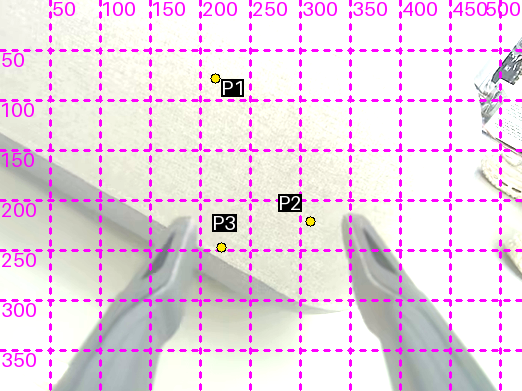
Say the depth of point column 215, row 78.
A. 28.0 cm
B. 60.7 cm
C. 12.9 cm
A. 28.0 cm
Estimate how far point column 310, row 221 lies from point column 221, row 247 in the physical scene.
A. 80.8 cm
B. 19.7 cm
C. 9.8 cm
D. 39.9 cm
C. 9.8 cm
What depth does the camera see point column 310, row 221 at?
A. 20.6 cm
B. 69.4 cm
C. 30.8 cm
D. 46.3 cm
C. 30.8 cm
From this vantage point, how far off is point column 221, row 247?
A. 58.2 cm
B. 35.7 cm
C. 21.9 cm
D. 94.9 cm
B. 35.7 cm
